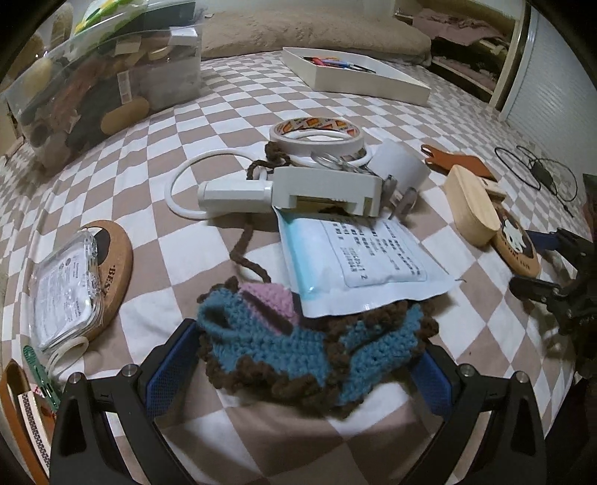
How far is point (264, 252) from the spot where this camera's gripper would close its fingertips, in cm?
4.1

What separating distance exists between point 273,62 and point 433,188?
0.563m

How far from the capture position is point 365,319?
0.085m

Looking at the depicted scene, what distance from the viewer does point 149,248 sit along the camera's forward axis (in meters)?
0.127

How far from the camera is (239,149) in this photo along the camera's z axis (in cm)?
18.6

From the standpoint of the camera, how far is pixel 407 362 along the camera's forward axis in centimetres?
8.5

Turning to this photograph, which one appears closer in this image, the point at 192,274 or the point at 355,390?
the point at 355,390

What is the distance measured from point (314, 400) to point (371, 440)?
0.040 m

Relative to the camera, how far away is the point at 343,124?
0.681 feet

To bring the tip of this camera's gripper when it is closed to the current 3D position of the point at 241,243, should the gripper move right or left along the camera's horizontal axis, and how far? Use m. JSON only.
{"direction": "left", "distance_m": 0.032}

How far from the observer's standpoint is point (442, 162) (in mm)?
202

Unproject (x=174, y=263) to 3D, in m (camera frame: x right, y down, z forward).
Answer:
(-0.073, 0.004, 0.123)

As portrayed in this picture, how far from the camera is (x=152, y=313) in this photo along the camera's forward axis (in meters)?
0.104

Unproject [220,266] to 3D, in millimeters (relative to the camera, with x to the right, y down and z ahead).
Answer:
(-43, 6, 125)

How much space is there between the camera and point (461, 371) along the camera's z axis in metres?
0.062

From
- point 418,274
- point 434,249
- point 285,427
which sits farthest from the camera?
point 434,249

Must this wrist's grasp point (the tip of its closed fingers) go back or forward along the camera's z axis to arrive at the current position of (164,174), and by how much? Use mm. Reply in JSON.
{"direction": "forward", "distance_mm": 38}

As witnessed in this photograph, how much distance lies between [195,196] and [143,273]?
0.224ft

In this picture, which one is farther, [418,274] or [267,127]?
[267,127]

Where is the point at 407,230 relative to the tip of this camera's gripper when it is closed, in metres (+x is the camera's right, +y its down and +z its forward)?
(0.079, -0.053, 0.018)

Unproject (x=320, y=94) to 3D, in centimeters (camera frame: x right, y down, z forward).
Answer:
(4.0, -27.0, 31.2)

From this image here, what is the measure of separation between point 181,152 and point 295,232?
0.538 ft

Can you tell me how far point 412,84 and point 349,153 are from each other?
1.179 feet

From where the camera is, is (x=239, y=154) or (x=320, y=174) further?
(x=239, y=154)

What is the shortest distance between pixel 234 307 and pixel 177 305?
0.041 m

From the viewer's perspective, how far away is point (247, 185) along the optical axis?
0.415 feet

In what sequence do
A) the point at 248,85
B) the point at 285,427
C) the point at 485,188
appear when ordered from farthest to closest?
the point at 248,85 > the point at 485,188 > the point at 285,427
